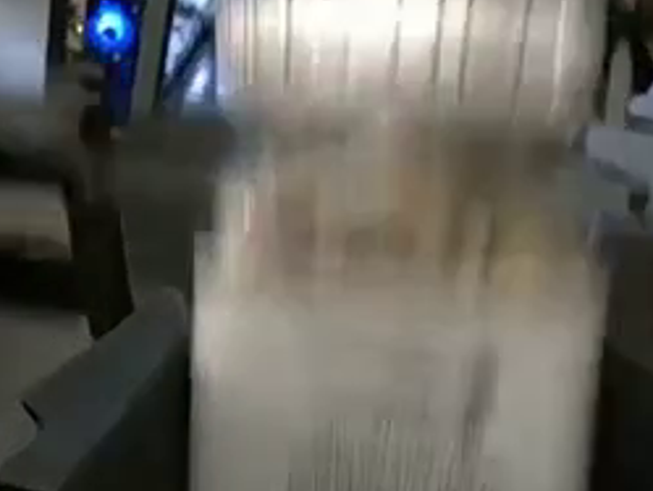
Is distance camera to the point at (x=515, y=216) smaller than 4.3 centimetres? No.
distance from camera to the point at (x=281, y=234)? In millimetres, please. 89 millimetres.
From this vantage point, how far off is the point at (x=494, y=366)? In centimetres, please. 8.6 centimetres.
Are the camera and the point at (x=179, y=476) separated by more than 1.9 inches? Yes.
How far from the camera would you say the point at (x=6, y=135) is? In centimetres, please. 15.4 centimetres.
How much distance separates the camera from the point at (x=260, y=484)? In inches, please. 3.5 inches.
